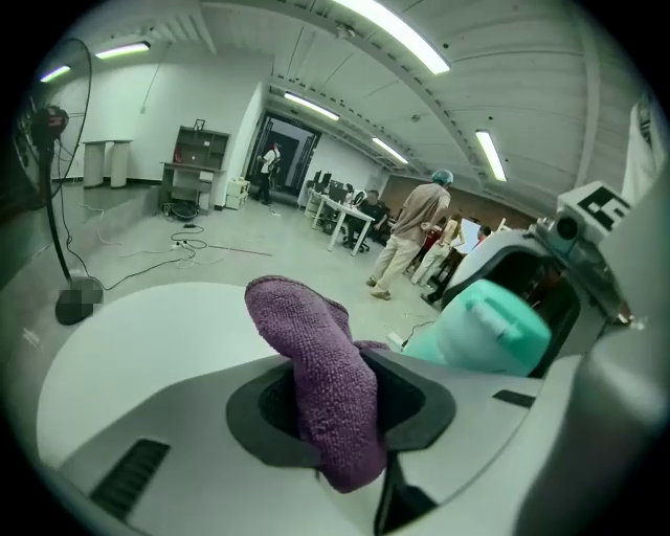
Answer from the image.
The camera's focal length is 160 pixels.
How far is the point at x=360, y=269 from me, looking through this camera? In m, please.
approx. 2.54 m
What's the z-distance of the point at x=418, y=308 from the camera? In m, please.
approx. 2.14 m
Figure out the depth difference between the point at x=269, y=259 and the closer point at x=422, y=198
In m, please.
approx. 0.32 m
camera to the point at x=308, y=247 distance pls
In m, please.
approx. 2.48 m
Please tell me the depth of the point at x=452, y=154 as seen from the camera. In m, please.
approx. 2.61 m
